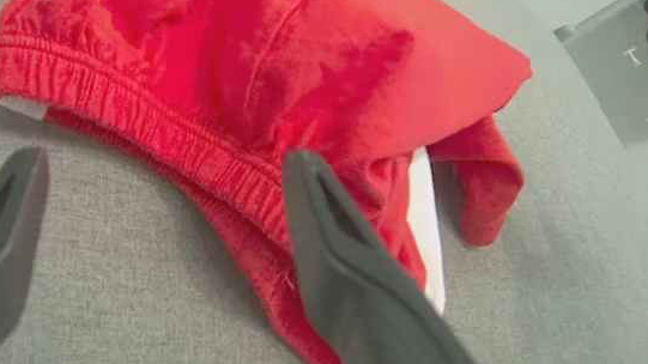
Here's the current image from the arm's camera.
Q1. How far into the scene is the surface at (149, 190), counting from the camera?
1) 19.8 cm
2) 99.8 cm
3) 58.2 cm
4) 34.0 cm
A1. 1)

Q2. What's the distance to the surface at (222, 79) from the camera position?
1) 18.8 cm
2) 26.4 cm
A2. 1)

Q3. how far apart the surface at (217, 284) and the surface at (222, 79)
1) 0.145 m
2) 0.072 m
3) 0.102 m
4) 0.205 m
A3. 2)

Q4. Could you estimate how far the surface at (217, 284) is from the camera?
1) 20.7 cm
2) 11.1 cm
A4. 1)

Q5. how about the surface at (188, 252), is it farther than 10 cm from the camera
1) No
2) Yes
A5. 2)

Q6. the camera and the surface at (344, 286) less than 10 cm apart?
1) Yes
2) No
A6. 1)

